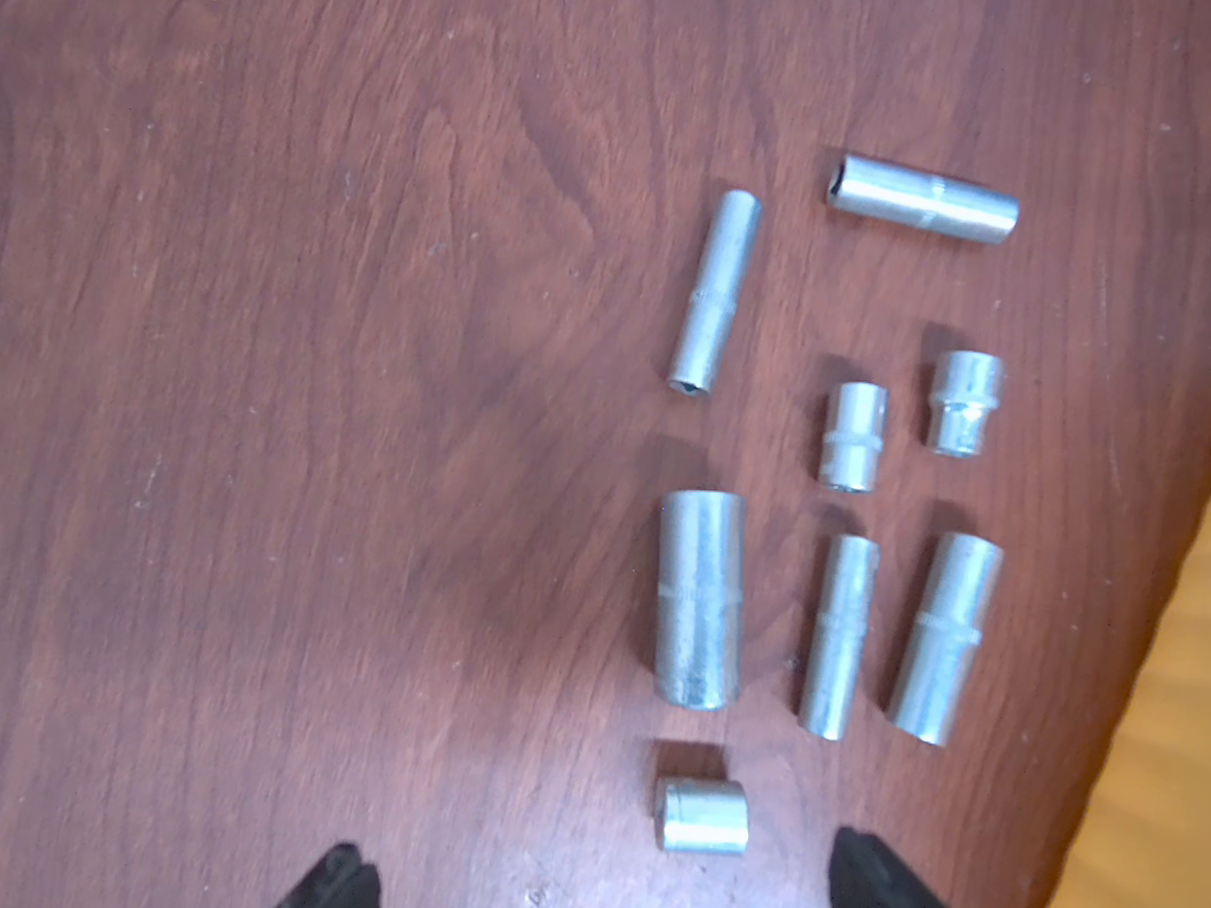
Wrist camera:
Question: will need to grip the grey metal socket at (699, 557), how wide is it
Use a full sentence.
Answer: The real width of the grey metal socket at (699, 557) is roughly 19 mm.

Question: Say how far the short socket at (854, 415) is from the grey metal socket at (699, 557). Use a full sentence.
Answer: The short socket at (854, 415) and the grey metal socket at (699, 557) sit about 52 mm from each other.

